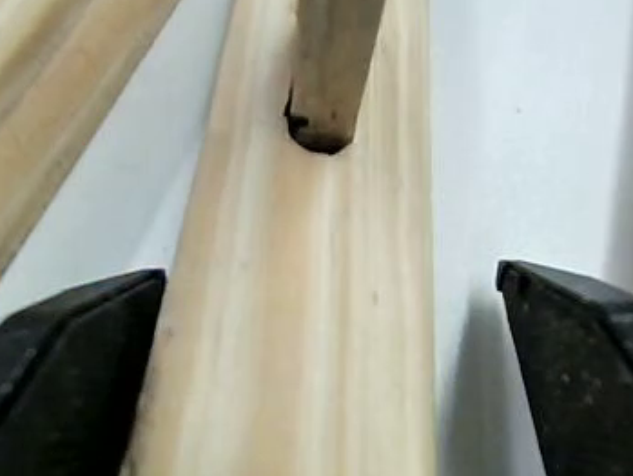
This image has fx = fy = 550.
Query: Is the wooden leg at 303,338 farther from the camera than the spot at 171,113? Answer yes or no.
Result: no
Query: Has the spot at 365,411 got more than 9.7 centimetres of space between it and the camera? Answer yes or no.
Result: no
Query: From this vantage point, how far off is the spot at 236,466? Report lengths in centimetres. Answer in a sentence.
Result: Along the camera's viewing axis, the spot at 236,466 is 7.2 centimetres out.
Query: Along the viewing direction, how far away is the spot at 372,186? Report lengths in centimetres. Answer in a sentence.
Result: Seen from the camera, the spot at 372,186 lies at a depth of 9.0 centimetres.
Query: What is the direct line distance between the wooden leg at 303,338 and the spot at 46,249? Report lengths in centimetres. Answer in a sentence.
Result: The real-world distance between the wooden leg at 303,338 and the spot at 46,249 is approximately 6.2 centimetres.
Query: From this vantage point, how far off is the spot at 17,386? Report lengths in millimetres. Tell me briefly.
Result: The spot at 17,386 sits 64 millimetres from the camera.
